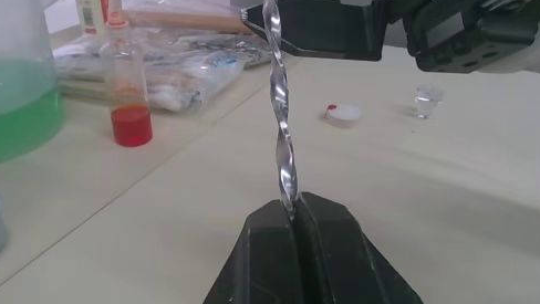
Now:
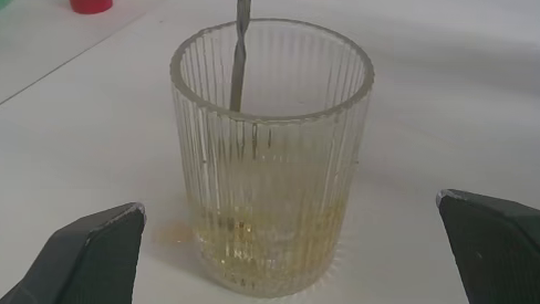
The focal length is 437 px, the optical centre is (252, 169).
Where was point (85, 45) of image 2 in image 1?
[128, 183]
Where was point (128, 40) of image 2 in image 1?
[167, 179]
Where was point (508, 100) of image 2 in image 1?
[525, 267]
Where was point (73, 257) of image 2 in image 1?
on the gripper
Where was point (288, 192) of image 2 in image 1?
out of view
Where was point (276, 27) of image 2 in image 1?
hidden
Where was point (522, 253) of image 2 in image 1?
on the gripper
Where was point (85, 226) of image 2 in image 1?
on the gripper
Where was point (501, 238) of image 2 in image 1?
on the gripper
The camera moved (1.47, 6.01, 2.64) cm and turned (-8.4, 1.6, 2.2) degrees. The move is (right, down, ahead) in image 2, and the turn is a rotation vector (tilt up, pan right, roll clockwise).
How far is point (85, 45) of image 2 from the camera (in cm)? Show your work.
In image 1: (128, 183)
Lens distortion: small
With the camera's turn undone = (128, 183) rotated by (8.4, -1.6, -2.2) degrees = (113, 124)
Disparity in y = 124 - 45 = 79 px
Pixels from centre = 124 - 169 = -45 px
Depth = (focal length × move down - pixels from centre × move ahead) / disparity = (437 × 6.01 - (-45) × 2.64) / 79 = (2626.37 - (-118.8)) / 79 = 2745.17 / 79 = 34.7 cm
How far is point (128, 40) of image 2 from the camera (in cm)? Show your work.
In image 1: (167, 179)
Lens distortion: small
With the camera's turn undone = (167, 179) rotated by (8.4, -1.6, -2.2) degrees = (153, 118)
Disparity in y = 118 - 40 = 78 px
Pixels from centre = 118 - 169 = -51 px
Depth = (focal length × move down - pixels from centre × move ahead) / disparity = (437 × 6.01 - (-51) × 2.64) / 78 = (2626.37 - (-134.64)) / 78 = 2761.01 / 78 = 35.4 cm
